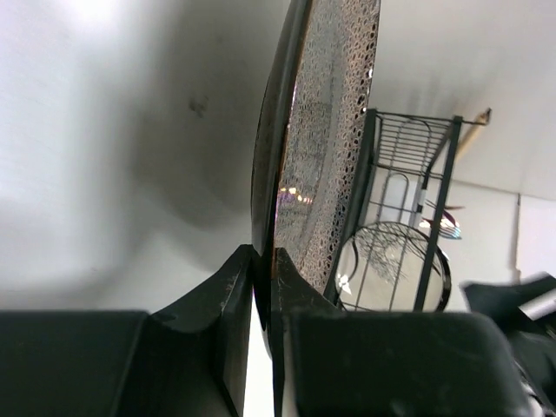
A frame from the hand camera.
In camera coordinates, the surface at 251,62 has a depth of 0.202 metres.
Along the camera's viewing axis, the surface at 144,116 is 0.130 metres out.
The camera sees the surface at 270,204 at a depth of 0.110 metres.
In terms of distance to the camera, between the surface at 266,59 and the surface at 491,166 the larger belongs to the surface at 491,166.
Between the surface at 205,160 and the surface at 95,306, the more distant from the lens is the surface at 205,160.
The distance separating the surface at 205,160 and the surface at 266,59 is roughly 0.088 metres.
